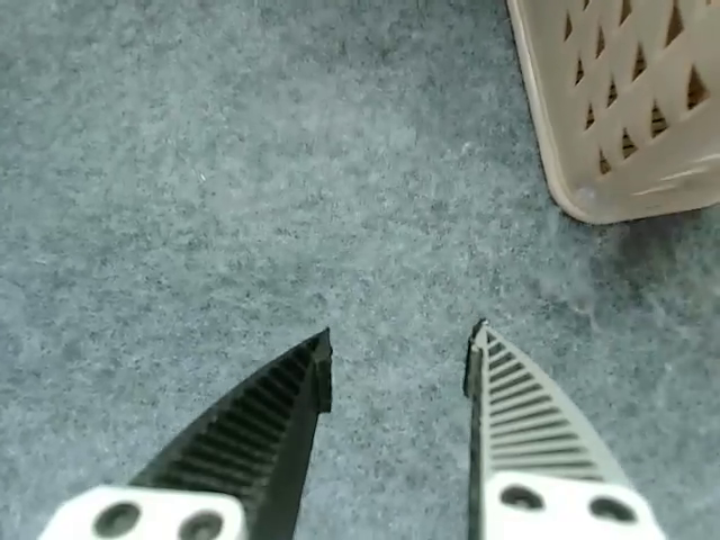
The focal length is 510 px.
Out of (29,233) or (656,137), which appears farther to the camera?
(29,233)

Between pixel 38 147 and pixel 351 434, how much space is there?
164 mm

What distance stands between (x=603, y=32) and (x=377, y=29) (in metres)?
0.091

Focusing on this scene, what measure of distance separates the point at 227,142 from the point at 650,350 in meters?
0.176

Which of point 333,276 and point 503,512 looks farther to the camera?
point 333,276

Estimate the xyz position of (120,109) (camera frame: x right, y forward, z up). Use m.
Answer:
(-0.094, 0.202, 0.063)

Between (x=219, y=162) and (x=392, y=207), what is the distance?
0.069 metres

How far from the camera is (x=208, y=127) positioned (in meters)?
0.200

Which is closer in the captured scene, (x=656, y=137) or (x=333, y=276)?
(x=656, y=137)

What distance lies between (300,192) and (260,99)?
0.042m

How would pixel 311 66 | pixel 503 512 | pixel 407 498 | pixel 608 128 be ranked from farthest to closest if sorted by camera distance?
pixel 311 66 → pixel 407 498 → pixel 608 128 → pixel 503 512

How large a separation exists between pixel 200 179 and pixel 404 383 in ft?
0.359

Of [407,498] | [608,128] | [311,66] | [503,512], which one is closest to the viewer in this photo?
[503,512]

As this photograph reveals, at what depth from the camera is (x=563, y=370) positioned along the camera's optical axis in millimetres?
183

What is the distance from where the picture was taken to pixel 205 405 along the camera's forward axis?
0.605ft

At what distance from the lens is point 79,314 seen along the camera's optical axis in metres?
0.190

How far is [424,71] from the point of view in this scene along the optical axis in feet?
0.662

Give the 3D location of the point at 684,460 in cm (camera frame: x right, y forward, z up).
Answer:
(11.4, 17.7, -6.7)

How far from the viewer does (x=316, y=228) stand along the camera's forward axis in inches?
7.60

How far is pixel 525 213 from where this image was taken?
19.2 centimetres

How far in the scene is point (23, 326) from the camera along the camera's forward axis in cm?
19.0

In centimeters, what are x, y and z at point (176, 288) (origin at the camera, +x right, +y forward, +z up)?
(-6.9, 19.0, -0.7)

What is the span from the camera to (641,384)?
18.2cm
